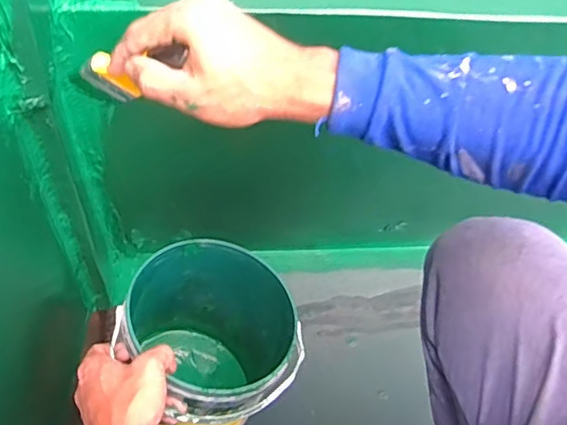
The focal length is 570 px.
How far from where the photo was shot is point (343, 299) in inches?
37.88

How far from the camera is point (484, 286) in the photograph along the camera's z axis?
525 mm

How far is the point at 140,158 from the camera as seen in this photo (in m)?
0.99

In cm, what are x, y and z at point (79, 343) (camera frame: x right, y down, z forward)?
(-31.7, 20.4, 84.6)

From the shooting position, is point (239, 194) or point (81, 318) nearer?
point (81, 318)

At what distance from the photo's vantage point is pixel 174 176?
39.72 inches

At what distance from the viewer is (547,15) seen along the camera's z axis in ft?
2.08

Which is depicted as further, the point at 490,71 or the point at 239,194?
the point at 239,194

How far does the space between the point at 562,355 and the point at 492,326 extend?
54mm

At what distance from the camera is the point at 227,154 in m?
1.01

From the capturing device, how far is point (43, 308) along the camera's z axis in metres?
0.81

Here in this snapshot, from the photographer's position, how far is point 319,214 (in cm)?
102.7

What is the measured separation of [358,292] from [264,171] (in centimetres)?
26.6

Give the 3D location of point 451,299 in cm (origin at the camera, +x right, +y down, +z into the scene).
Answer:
(14.9, 7.8, 54.4)

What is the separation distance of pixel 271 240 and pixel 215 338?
309mm

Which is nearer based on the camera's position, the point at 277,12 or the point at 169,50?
the point at 169,50

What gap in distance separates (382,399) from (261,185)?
15.85 inches

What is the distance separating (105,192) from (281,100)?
1.747 feet

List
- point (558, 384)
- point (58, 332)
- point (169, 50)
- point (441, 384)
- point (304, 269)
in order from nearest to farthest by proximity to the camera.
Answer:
1. point (169, 50)
2. point (558, 384)
3. point (441, 384)
4. point (58, 332)
5. point (304, 269)

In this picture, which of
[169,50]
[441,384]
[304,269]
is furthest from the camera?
[304,269]

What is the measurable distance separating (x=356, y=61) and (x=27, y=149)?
37.2cm

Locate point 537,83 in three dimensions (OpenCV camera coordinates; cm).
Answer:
(15.6, -8.1, 38.3)

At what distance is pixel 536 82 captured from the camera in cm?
38.3
